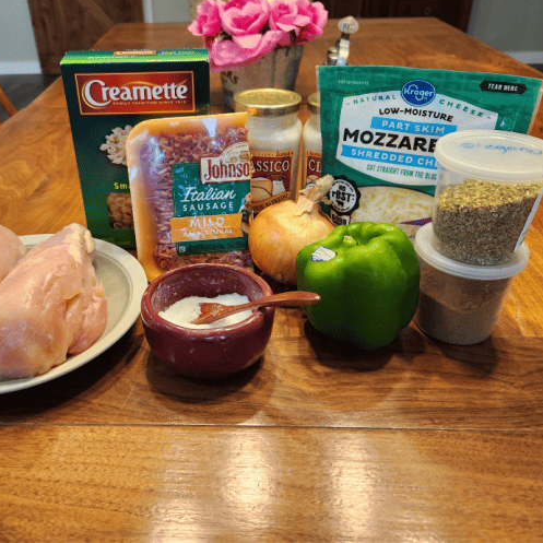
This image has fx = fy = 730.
Would you mind estimating how wide the green bell pepper is, in mm?
I'd estimate 97 mm.

How wide does the purple ceramic bowl at (205, 340) measure, in mm?
Just about 99 mm.

From the creamette pasta box at (116, 114), how far is the green bell pepper at (361, 283), in mm?
269 mm or so.

